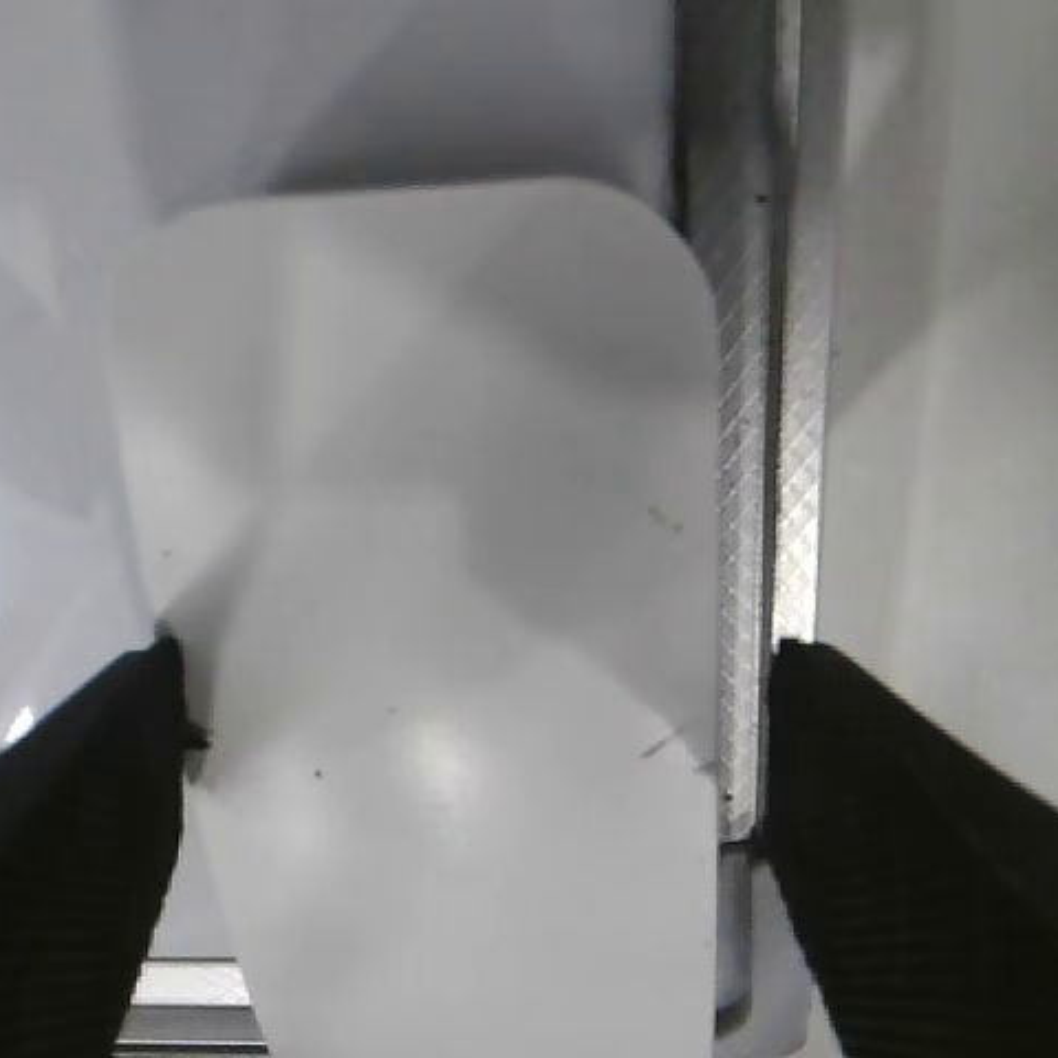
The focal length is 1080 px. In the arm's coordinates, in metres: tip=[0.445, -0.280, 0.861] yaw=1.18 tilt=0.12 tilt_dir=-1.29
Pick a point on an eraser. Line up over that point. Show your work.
Eraser: at (428, 552)
Spot straight below the gripper: (470, 681)
Error right in the image ≈ -0.005 m
Error up in the image ≈ 0.016 m
Image right, in the arm's axes = (cos(yaw), sin(yaw)) = (cos(1.18), sin(1.18)) = (0.381, 0.925)
Image up, in the arm's axes = (-sin(yaw), cos(yaw)) = (-0.925, 0.381)
Move = error right × image right + error up × image up = -0.005 × (0.381, 0.925) + 0.016 × (-0.925, 0.381) = (-0.017, 0.001) m
Goal = tip + move = (0.445, -0.280) + (-0.017, 0.001) = (0.428, -0.279) m
Length of the move = √((-0.017)² + 0.001²) = 0.017 m
Lined up already (within 0.02 m)? 0.017 < 0.02, so yes
